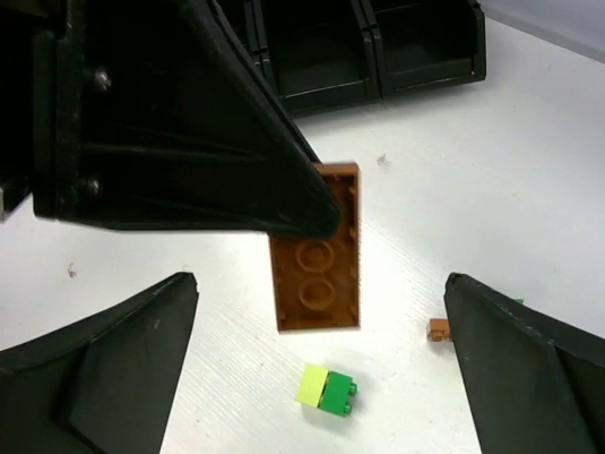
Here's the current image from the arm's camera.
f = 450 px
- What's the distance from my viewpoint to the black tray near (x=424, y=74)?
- 47.8 cm
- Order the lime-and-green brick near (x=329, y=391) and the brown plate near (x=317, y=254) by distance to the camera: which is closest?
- The brown plate
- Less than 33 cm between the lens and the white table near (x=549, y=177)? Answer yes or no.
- No
